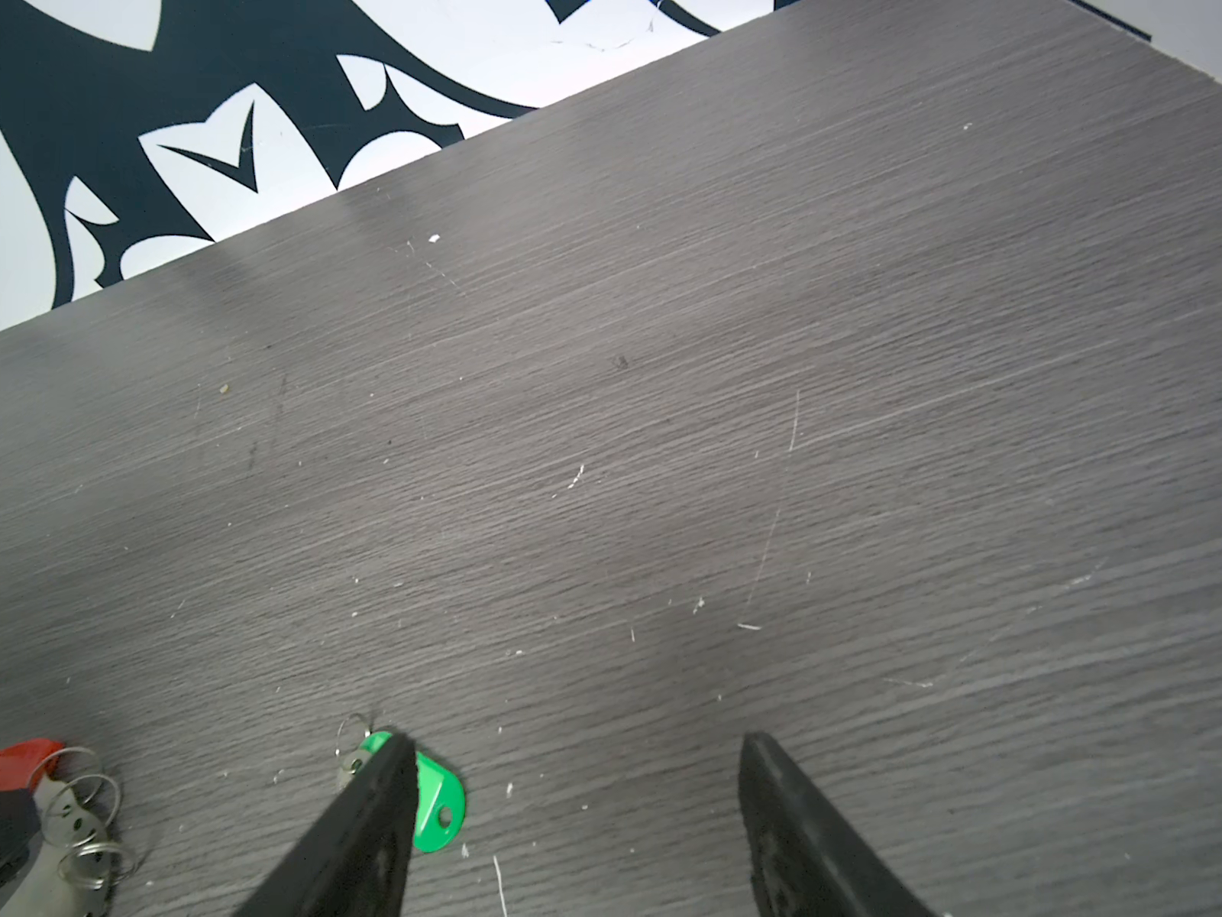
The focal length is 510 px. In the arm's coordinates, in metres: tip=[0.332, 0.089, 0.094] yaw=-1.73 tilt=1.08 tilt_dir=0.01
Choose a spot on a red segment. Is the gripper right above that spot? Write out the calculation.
Red segment: pixel (8, 769)
Going straight down, the gripper lands at: (656, 784)
Error right in the image ≈ -0.281 m
Error up in the image ≈ 0.012 m
Image right, in the arm's axes = (cos(yaw), sin(yaw)) = (cos(-1.73), sin(-1.73)) = (-0.159, -0.987)
Image up, in the arm's axes = (-sin(yaw), cos(yaw)) = (0.987, -0.159)
Move = error right × image right + error up × image up = -0.281 × (-0.159, -0.987) + 0.012 × (0.987, -0.159) = (0.057, 0.275) m
New position = tip + move = (0.332, 0.089) + (0.057, 0.275) = (0.389, 0.364) m
Length of the move = √(0.057² + 0.275²) = 0.281 m
Lined up (within 0.02 m)? 0.281 ≥ 0.02, so no
